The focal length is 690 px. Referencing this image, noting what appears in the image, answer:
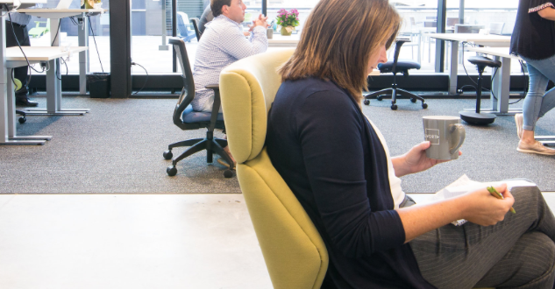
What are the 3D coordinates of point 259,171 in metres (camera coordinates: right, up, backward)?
(-0.04, -0.06, -1.49)

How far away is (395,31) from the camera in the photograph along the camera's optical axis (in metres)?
1.66

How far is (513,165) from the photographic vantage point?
4733 millimetres

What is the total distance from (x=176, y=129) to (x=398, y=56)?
2.61 metres

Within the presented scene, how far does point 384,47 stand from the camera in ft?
5.48

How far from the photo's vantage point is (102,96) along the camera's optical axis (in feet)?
26.0

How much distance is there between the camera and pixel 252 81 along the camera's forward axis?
1.49 meters

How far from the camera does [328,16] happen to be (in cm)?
160

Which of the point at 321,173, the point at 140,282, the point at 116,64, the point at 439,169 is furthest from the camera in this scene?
the point at 116,64

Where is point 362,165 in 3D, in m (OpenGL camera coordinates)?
(0.17, -0.04, -1.45)

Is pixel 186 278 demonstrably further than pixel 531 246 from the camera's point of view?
Yes

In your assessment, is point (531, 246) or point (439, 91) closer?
point (531, 246)

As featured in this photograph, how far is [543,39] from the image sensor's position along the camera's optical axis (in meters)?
4.92

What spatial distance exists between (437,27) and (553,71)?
3.87m

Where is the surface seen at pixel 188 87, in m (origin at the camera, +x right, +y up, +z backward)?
(-0.55, 0.35, -4.17)

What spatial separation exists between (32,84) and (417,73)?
4.78 metres

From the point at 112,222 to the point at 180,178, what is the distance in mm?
966

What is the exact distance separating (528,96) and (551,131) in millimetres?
1240

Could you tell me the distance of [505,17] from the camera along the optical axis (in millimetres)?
8886

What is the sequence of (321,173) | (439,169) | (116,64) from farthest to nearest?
1. (116,64)
2. (439,169)
3. (321,173)

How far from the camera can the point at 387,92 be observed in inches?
303

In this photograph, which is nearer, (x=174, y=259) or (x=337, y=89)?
(x=337, y=89)

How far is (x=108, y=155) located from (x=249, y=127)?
3.51 m
